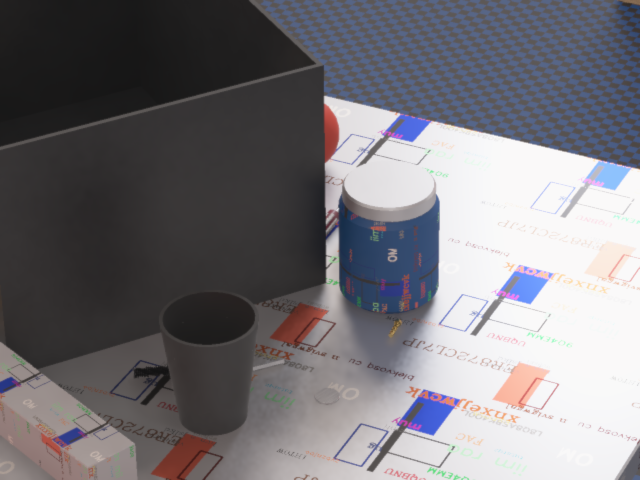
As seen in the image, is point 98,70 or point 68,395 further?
point 98,70

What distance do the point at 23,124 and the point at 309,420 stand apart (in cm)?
55.4

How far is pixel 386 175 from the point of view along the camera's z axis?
7.227 ft

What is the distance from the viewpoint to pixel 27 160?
2049 mm

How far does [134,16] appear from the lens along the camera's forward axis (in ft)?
8.23

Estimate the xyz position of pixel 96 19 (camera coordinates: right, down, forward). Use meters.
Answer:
(-0.218, -0.215, 2.491)

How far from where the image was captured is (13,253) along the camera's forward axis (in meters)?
2.09

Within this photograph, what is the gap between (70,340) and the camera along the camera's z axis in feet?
7.08

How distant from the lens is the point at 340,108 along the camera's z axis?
8.261 feet

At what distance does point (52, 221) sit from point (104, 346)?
0.14 metres

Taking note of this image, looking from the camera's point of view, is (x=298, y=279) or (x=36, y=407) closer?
(x=36, y=407)

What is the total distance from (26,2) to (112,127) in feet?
1.35

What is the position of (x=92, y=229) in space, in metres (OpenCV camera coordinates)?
(-0.188, -0.009, 2.113)

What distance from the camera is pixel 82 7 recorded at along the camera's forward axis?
8.126ft

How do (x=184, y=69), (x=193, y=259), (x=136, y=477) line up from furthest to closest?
(x=184, y=69) → (x=193, y=259) → (x=136, y=477)

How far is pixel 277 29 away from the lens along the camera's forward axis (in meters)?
2.20

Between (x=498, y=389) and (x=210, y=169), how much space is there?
302 mm
